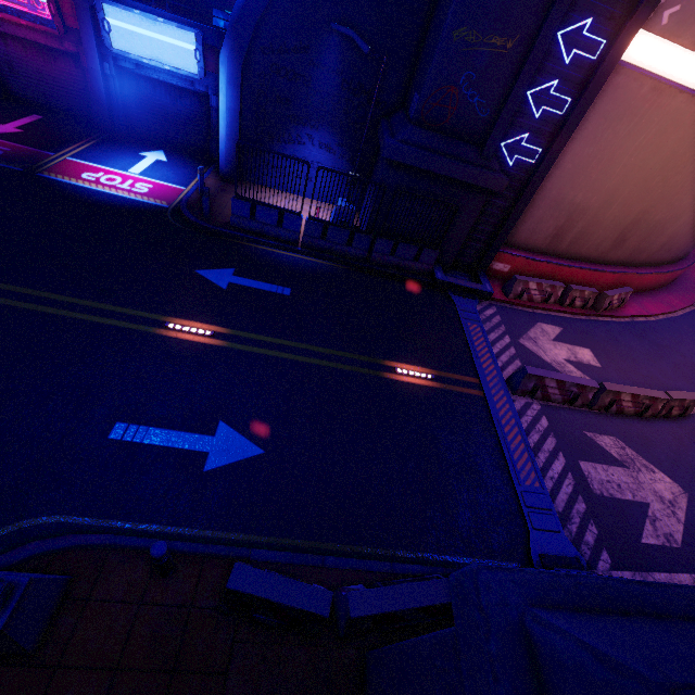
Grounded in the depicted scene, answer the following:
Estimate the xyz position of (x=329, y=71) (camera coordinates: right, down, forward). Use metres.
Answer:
(-0.66, -10.16, 12.77)

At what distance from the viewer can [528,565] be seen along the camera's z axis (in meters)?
7.07

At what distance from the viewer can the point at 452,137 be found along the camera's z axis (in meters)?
11.6

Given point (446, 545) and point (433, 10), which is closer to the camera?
point (446, 545)

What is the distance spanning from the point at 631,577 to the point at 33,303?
1493 cm

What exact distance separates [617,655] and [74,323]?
34.5 feet

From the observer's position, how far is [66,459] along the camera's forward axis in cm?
622

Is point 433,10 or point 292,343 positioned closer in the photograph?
point 292,343

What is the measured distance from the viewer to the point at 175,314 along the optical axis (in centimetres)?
927

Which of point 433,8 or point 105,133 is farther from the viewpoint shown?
point 105,133

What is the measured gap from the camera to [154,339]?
8531mm

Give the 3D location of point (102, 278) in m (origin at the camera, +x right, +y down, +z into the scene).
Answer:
(-6.68, -1.88, 9.48)

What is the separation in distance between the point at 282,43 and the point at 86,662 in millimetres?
16744

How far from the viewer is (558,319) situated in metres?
14.6

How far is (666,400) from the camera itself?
11078 mm

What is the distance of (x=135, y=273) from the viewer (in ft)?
32.7

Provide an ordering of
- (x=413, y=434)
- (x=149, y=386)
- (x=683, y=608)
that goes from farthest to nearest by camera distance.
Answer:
(x=413, y=434) > (x=149, y=386) > (x=683, y=608)

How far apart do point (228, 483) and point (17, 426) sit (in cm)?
397

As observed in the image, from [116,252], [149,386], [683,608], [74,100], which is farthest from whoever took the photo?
[74,100]

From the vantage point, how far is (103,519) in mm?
5750

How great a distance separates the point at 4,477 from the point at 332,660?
606 cm

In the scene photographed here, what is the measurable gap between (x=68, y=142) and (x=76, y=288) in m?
9.62

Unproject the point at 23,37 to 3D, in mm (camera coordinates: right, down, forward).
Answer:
(-13132, -12560, 14078)
